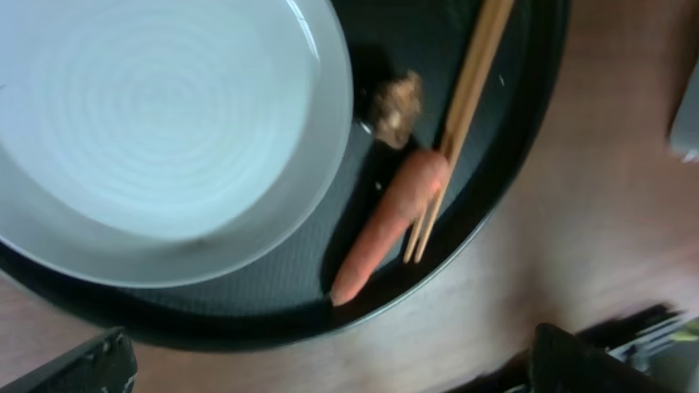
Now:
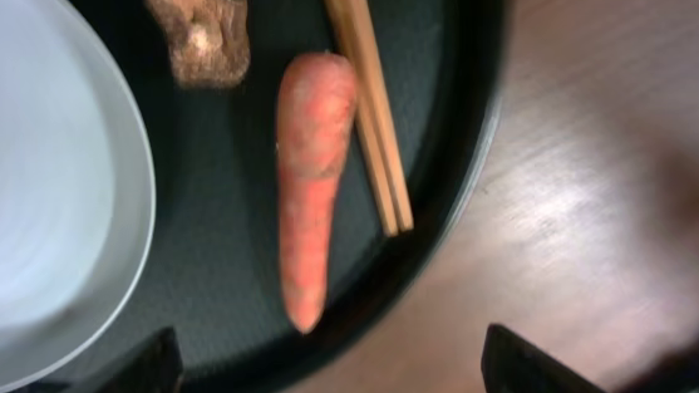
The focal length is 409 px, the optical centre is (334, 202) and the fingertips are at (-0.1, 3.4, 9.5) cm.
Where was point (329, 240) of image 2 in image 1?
[384, 255]
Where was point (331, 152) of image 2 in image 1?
[422, 210]
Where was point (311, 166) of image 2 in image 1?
[410, 213]
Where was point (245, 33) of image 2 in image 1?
[412, 126]
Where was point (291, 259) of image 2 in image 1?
[363, 259]
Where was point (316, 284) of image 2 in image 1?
[366, 278]
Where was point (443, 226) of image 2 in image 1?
[434, 270]
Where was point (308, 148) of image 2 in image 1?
[414, 203]
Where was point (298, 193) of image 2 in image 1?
[393, 224]
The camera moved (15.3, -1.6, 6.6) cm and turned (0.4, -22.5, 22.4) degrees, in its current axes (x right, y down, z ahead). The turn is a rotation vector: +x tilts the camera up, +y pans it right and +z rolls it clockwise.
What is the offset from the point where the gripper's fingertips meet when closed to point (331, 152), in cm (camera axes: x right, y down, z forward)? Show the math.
Match in image 1: (422, 210)
Lens distortion: small
With the camera's turn undone = (422, 210) rotated by (-0.4, 22.5, -22.4) degrees = (608, 139)
Disparity in x = 608 − 331 = 277 px
Pixels from centre = 608 − 334 = 274 px
Depth = (focal length × move right − pixels from centre × move ahead) ÷ disparity = (409 × 15.3 − 274 × 6.6) ÷ 277 = (6257.7 − 1808.4) ÷ 277 = 4449.3 ÷ 277 = 16.1 cm
Right of the camera = (x − centre x) × depth ÷ focal length = (331 − 334) × 16.1 ÷ 409 = -0.1 cm
Down from the camera = (y − centre y) × depth ÷ focal length = (152 − 202) × 16.1 ÷ 409 = -2.0 cm
Offset = (right, down, depth) − fingertips = (-0.1, -2.0, 16.1) − (-0.1, 3.4, 9.5) = (0.0, -5.4, 6.6) cm
Between the fingers? no
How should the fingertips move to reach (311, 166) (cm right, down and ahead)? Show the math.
Match in image 1: (410, 213)
Lens distortion: small
With the camera's turn undone = (410, 213) rotated by (-0.4, 22.5, -22.4) degrees = (594, 148)
Disparity in x = 594 − 311 = 283 px
Pixels from centre = 594 − 334 = 260 px
Depth = (focal length × move right − pixels from centre × move ahead) ÷ disparity = (409 × 15.3 − 260 × 6.6) ÷ 283 = (6257.7 − 1716) ÷ 283 = 4541.7 ÷ 283 = 16.0 cm
Right of the camera = (x − centre x) × depth ÷ focal length = (311 − 334) × 16.0 ÷ 409 = -0.9 cm
Down from the camera = (y − centre y) × depth ÷ focal length = (166 − 202) × 16.0 ÷ 409 = -1.4 cm
Offset = (right, down, depth) − fingertips = (-0.9, -1.4, 16.0) − (-0.1, 3.4, 9.5) = (-0.8, -4.8, 6.5) cm
Between the fingers? no
